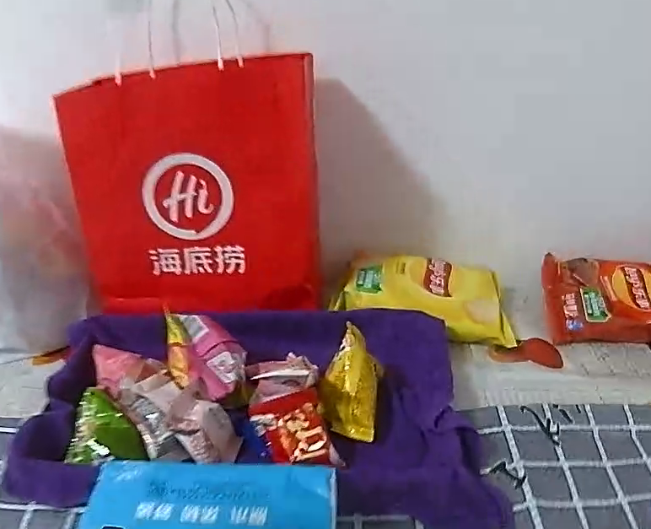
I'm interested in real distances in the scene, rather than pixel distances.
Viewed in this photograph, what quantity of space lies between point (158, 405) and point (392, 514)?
18.9 centimetres

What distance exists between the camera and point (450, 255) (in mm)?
607

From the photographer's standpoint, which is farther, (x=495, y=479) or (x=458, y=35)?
(x=458, y=35)

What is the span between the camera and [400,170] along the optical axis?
56.7 centimetres

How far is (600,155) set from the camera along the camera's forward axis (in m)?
0.551

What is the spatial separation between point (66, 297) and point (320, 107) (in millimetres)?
330

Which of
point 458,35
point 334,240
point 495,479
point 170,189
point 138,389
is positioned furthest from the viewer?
point 334,240

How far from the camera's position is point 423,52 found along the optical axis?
0.509 meters

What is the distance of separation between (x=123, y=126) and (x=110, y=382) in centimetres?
22.2

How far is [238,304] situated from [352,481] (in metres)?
0.237

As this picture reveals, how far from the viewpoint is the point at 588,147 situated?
54.7cm

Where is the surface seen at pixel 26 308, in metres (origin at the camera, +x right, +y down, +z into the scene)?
(-0.305, 0.030, 0.473)

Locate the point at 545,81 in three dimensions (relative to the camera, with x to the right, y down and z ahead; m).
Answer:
(0.236, -0.214, 0.517)

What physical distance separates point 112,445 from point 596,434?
385mm

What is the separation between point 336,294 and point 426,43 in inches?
11.12

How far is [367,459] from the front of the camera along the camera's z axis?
1.192ft

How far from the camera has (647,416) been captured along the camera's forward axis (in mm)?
399

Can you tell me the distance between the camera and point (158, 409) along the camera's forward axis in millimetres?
362

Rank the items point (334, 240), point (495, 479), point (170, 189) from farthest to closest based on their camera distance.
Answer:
point (334, 240) → point (170, 189) → point (495, 479)

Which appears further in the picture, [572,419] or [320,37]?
[320,37]

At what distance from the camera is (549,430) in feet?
1.276

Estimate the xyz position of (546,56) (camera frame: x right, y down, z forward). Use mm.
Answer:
(235, -240, 504)
